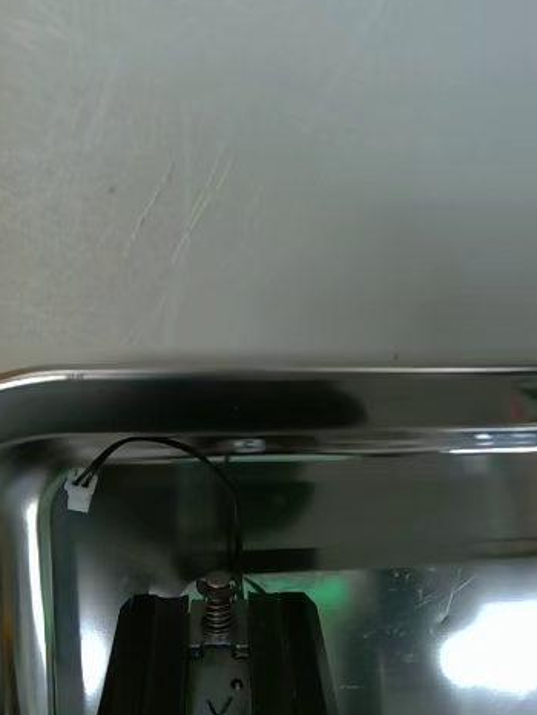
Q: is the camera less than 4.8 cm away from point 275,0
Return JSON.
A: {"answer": false}
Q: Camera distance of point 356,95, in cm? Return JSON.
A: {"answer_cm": 12.4}
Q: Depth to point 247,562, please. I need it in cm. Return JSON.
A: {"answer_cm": 14.4}
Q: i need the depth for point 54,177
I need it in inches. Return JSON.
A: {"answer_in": 4.6}
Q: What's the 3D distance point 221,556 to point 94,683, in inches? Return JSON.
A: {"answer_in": 1.7}
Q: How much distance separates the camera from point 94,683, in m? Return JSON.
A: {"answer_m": 0.144}
